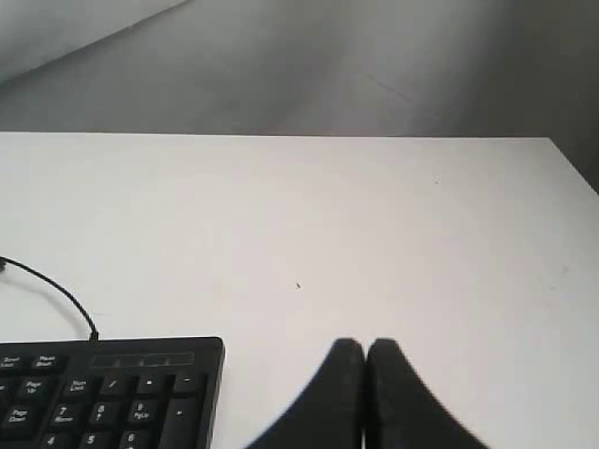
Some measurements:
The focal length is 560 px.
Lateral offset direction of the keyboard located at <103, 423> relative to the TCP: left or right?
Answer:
Left.
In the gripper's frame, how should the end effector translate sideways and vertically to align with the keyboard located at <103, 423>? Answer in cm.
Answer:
Move the gripper 13.0 centimeters left and 11.1 centimeters down.
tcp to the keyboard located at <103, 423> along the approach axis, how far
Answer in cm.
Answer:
Around 14.3 centimeters forward.
